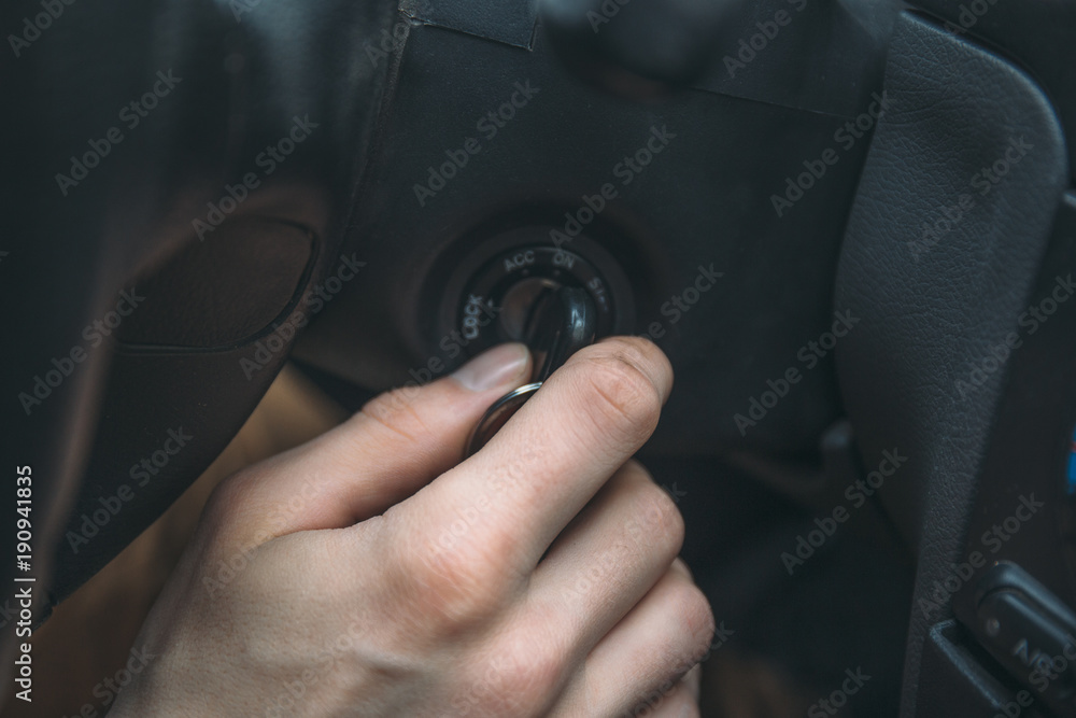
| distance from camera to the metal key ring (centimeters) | 25.3 |
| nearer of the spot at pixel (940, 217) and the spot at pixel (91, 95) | spot at pixel (91, 95) |
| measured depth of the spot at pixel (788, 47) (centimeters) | 25.5 |
